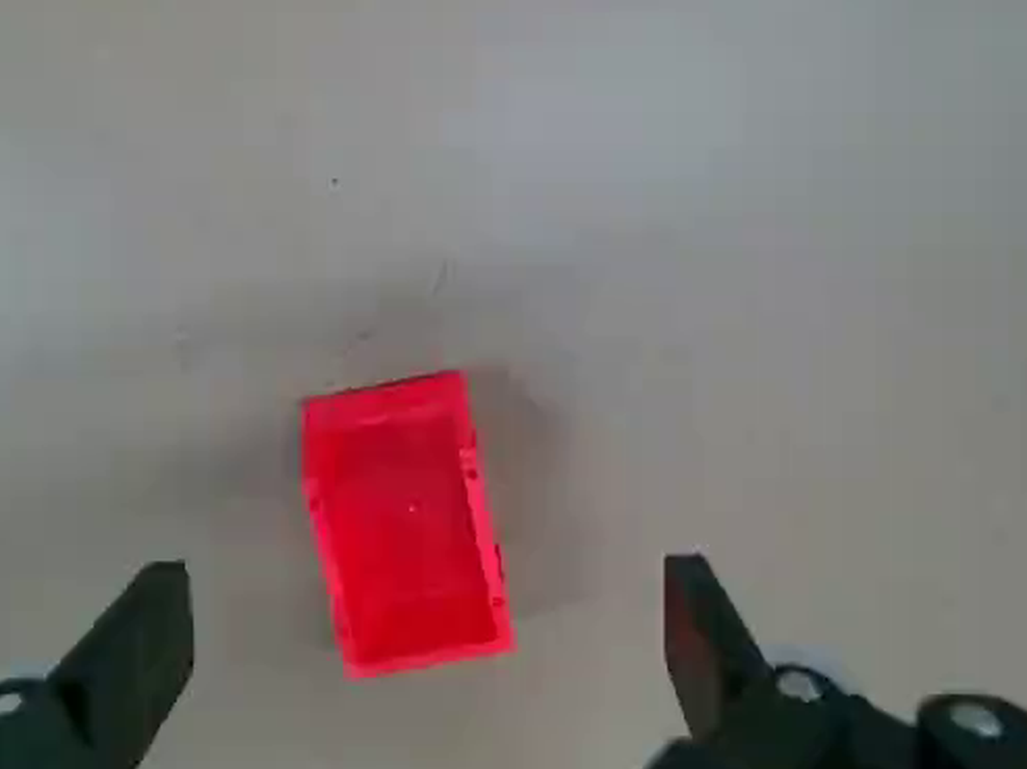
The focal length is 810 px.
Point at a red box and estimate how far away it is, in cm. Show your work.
Position in the image: (389, 460)
Opposite edges: (374, 387), (431, 664)
Size in pixels = sqrt((431 - 374)^2 + (664 - 387)^2) = 283 px
Physical size ≈ 19.3 cm
Distance from the camera = focal length * physical size / size in pixels = 810 * 19.3 / 283 = 55.2 cm
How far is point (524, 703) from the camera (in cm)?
60.7
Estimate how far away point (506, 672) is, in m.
0.604
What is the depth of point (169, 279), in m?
0.568
